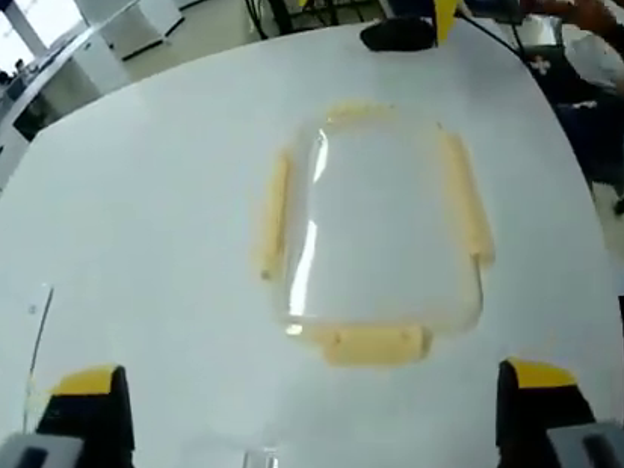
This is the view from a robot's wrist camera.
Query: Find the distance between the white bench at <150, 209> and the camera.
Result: Approximately 31 cm.
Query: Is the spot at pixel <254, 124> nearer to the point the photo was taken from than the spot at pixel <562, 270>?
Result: nope
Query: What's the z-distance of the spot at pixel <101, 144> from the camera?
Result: 44 cm, roughly.
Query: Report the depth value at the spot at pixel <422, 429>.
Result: Roughly 16 cm.
